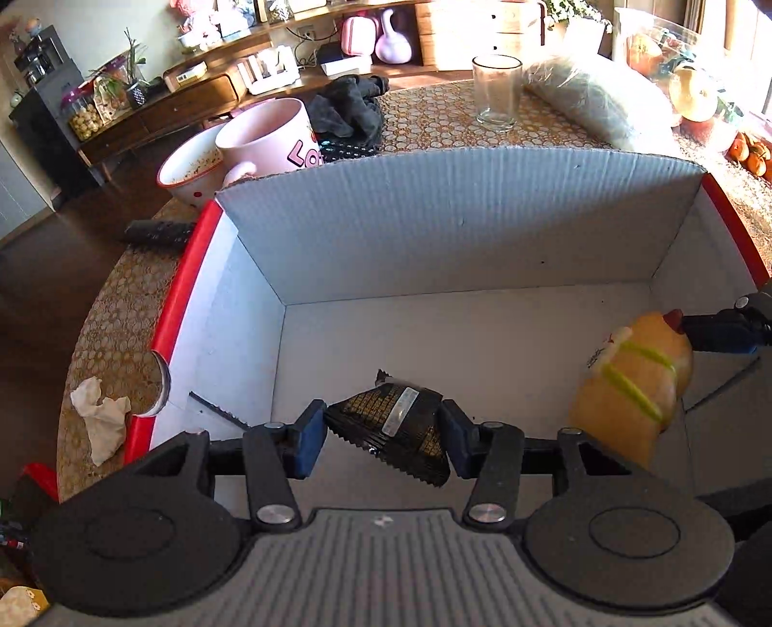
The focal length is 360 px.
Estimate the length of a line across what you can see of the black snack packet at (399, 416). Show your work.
True size ≈ 3.3 cm
Edges: (379, 459), (415, 386)
Apparent size = √((415 − 379)² + (459 − 386)²) = 81 px
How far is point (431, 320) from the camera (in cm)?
23.2
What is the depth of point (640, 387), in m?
0.114
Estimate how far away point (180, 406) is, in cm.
13.6
